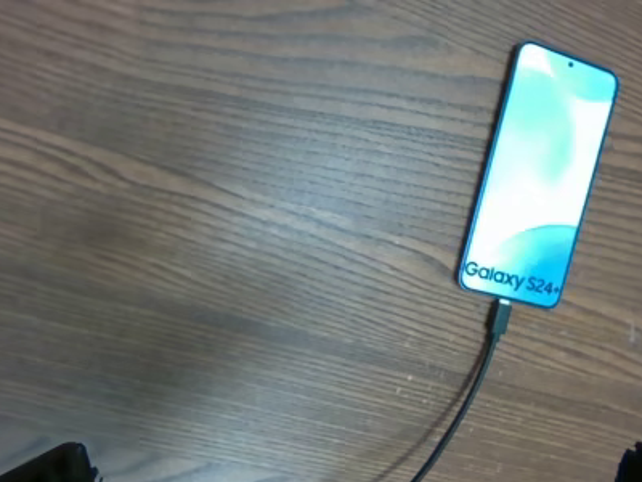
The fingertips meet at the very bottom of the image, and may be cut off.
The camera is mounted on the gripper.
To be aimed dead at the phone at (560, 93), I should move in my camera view up.
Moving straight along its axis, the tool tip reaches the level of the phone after 10.7 in.
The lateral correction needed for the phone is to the right.
